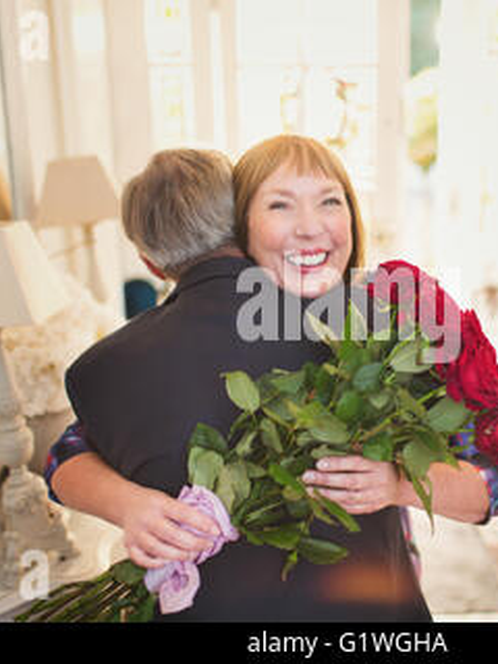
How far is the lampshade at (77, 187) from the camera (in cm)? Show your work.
Opposite edges: (37, 204), (118, 204)
Actual span ≈ 25.4 cm
Span in pixels = 118 - 37 = 81 px
Focal length ≈ 790 px
Distance from the camera = focal length * actual span / span in pixels = 790 * 25.4 / 81 = 247.7 cm
